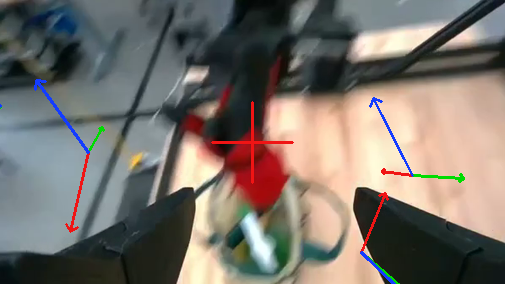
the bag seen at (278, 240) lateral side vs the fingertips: right
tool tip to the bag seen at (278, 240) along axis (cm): 22.8
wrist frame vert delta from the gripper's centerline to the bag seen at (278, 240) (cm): down by 19.3
